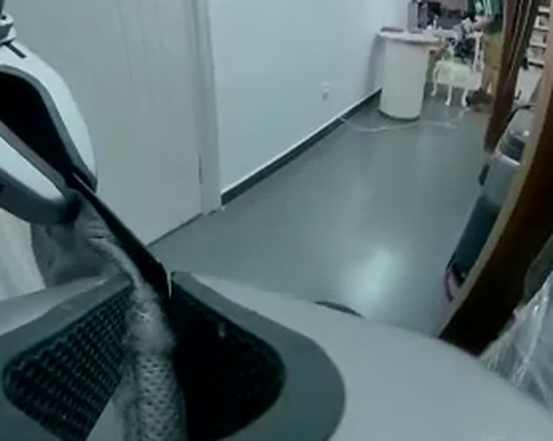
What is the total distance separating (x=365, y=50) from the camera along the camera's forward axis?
2557 mm

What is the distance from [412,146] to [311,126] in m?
0.829

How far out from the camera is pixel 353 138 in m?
2.430

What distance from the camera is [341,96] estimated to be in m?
2.442

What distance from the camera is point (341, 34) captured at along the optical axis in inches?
82.46

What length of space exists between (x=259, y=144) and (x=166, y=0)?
39.40 inches

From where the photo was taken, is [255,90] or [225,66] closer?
[225,66]

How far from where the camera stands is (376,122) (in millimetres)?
2678

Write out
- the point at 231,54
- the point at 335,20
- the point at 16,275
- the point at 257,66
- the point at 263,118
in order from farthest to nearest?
the point at 335,20 > the point at 263,118 > the point at 257,66 > the point at 231,54 > the point at 16,275

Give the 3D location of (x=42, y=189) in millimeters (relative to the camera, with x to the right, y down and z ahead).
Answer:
(-100, -8, 105)

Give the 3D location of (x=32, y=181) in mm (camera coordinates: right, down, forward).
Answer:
(-103, -11, 102)

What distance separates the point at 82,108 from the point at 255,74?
0.953 m

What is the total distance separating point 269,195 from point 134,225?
82.1cm

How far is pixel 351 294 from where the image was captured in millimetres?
1360

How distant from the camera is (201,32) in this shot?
1.065m

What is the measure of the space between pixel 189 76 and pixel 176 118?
193 millimetres

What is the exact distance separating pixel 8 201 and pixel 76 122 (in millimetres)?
65

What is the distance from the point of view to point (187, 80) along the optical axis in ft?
3.739

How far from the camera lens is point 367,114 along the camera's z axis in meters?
2.793

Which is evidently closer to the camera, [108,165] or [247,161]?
[108,165]

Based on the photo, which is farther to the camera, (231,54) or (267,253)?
(267,253)

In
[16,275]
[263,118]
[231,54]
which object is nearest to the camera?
[16,275]

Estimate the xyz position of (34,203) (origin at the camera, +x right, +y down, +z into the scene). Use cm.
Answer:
(-10.3, -0.1, 10.4)
